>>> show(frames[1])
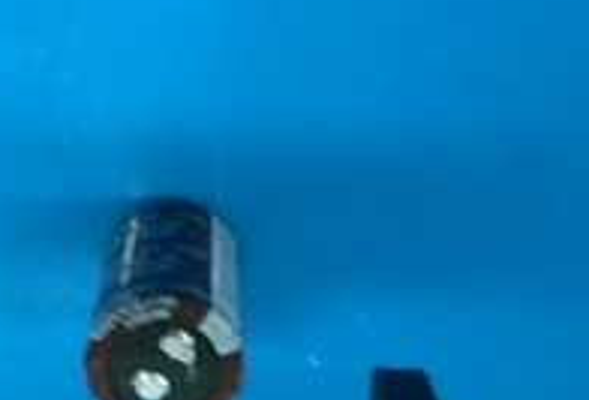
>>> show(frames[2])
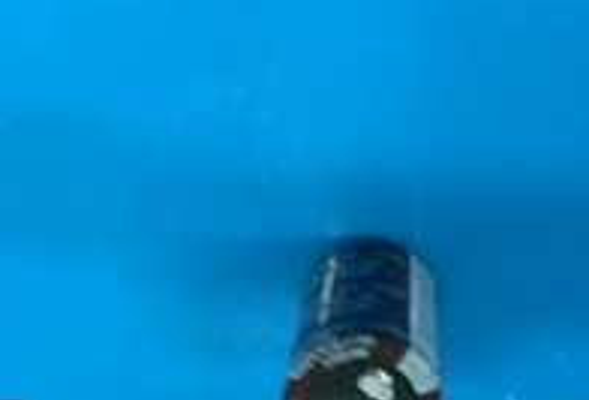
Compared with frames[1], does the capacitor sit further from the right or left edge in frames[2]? left
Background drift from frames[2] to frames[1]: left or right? left
